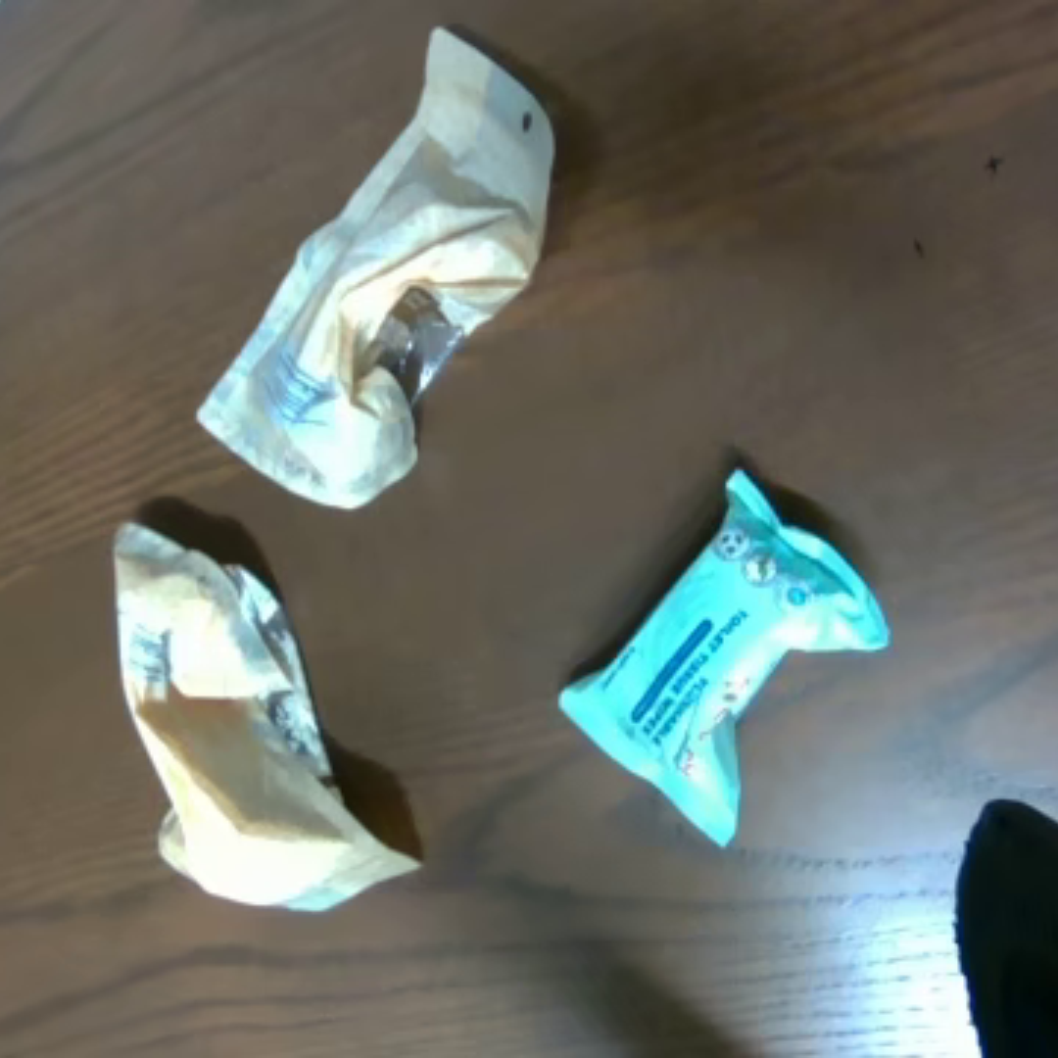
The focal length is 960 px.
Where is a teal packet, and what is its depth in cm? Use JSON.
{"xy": [771, 598], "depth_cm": 34.4}
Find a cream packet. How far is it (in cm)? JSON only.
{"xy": [424, 260], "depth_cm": 40.1}
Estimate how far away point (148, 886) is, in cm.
52.1
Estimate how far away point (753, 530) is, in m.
0.36
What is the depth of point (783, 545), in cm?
35.3
